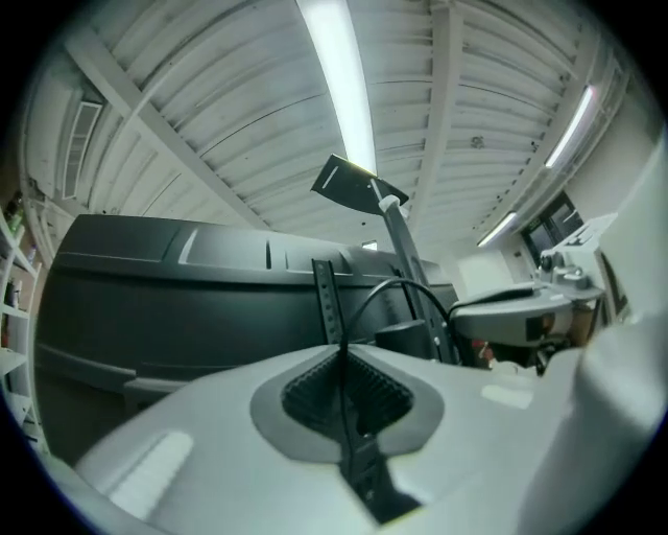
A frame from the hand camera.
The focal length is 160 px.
**Quick one: depth of the perforated bracket strip near <325, 302>? No need to be exact.**
208mm

**Quick one: depth of the surface at <364, 209>? No need to be exact.**
417mm

**Quick one: depth of the surface at <203, 283>? No need to be exact.**
165mm

**Quick one: depth of the surface at <305, 268>? No need to be exact.**
262mm

